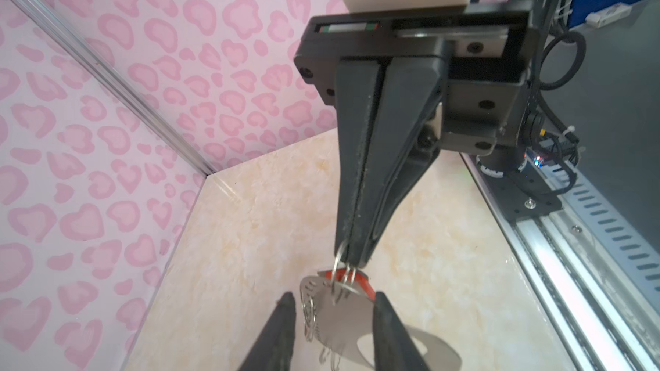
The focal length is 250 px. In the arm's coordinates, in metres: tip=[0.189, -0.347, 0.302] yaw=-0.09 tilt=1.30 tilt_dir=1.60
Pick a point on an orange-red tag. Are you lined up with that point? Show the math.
Orange-red tag: pixel (365, 286)
Going straight down, the gripper lands at: (353, 326)
Offset right in the picture ~ 0.012 m
Offset up in the picture ~ 0.009 m
Picture right, in the arm's axes = (cos(yaw), sin(yaw)) = (cos(-0.09), sin(-0.09)) = (0.996, -0.090)
Picture up, in the arm's axes = (-sin(yaw), cos(yaw)) = (0.090, 0.996)
Move = offset right * picture right + offset up * picture up = 0.012 * (0.996, -0.090) + 0.009 * (0.090, 0.996) = (0.013, 0.008) m
New position = tip + move = (0.189, -0.347) + (0.013, 0.008) = (0.202, -0.339) m
Length of the move = sqrt(0.013**2 + 0.008**2) = 0.015 m
Lined up (within 0.02 m)? 0.015 < 0.02, so yes
